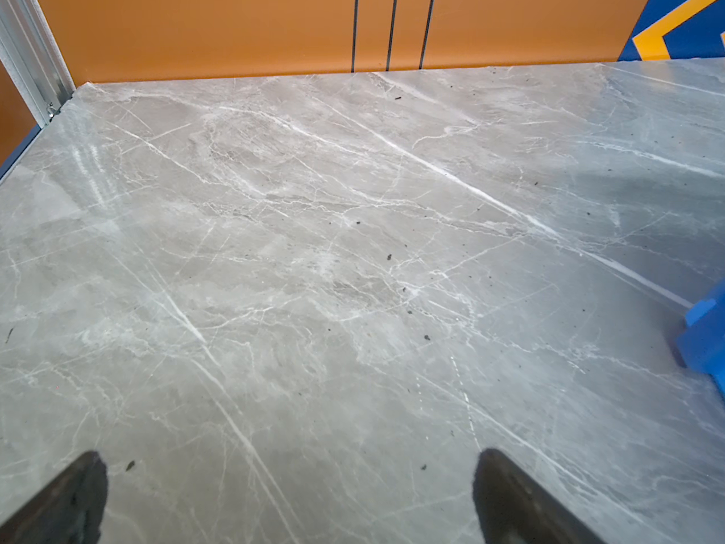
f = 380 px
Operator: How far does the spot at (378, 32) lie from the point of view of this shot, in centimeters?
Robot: 39.4 cm.
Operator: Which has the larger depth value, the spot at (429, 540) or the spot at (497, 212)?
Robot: The spot at (497, 212).
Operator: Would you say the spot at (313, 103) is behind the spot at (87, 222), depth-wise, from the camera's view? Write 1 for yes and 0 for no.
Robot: 1
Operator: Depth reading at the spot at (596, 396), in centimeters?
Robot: 19.3 cm.
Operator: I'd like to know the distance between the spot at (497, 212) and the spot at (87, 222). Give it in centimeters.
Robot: 27.6 cm.
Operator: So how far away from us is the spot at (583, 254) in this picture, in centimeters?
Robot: 24.6 cm.
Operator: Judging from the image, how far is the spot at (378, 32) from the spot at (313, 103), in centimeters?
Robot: 11.6 cm.
